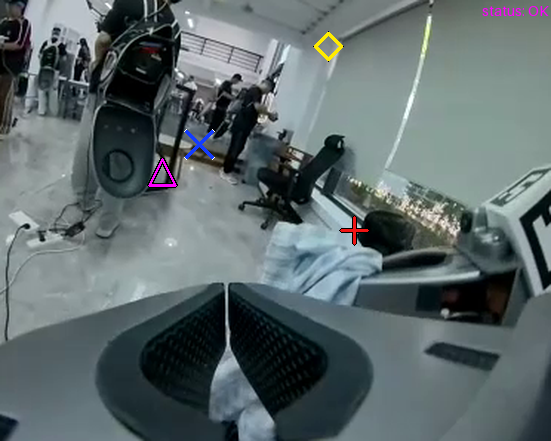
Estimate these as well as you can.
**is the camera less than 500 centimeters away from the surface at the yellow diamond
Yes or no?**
yes

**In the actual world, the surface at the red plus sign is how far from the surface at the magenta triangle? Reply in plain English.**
Between the surface at the red plus sign and the surface at the magenta triangle, the distance is 180 centimeters.

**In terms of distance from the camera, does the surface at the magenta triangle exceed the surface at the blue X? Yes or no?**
no

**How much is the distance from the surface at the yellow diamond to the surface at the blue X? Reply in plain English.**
Measured in 3D, the distance from the surface at the yellow diamond to the surface at the blue X is 272 centimeters.

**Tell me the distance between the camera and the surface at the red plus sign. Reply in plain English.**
In this image, the depth of the surface at the red plus sign is roughly 190 centimeters.

